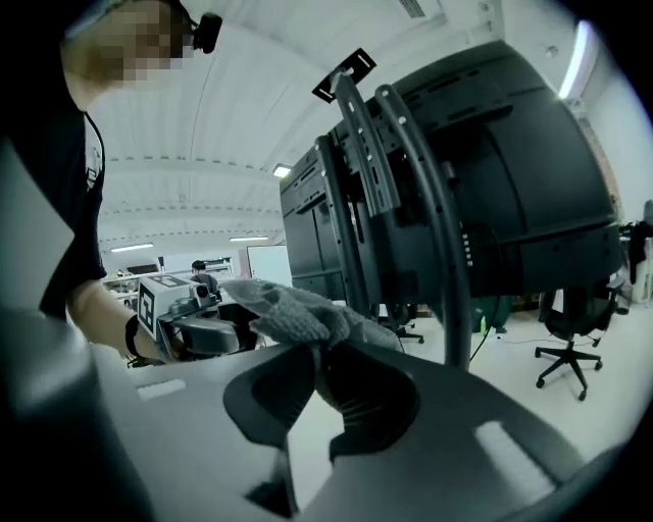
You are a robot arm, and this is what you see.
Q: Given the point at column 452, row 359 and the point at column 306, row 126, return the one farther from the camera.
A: The point at column 306, row 126
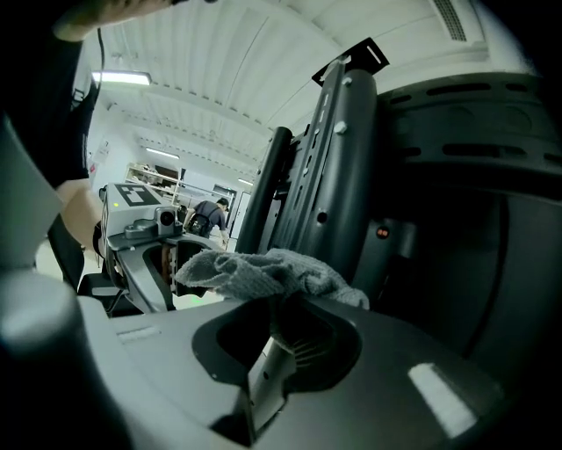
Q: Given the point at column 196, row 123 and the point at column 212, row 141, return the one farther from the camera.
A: The point at column 212, row 141
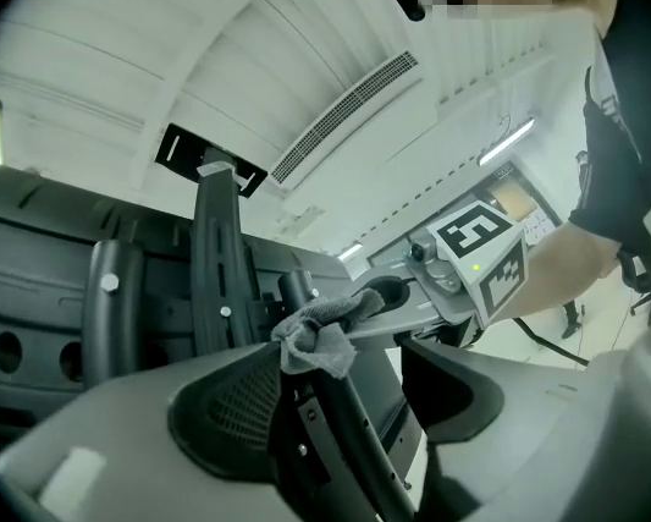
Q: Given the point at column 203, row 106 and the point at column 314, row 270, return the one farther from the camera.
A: The point at column 203, row 106
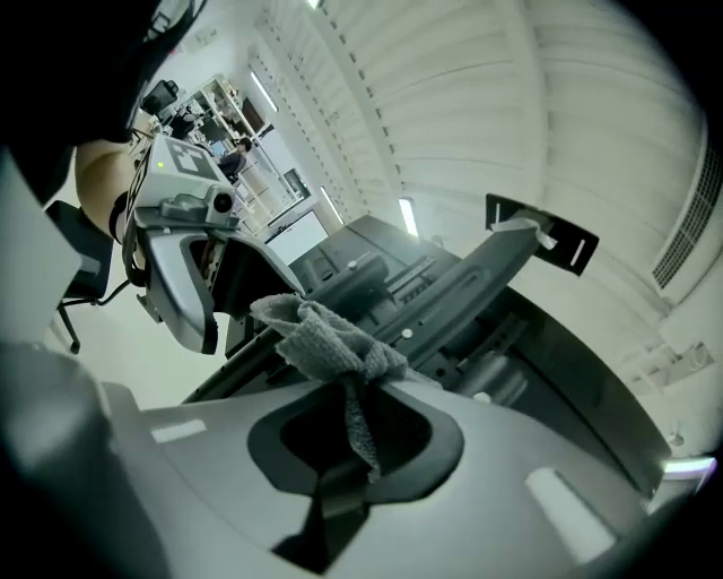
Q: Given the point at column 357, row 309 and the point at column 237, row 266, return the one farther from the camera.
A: The point at column 357, row 309
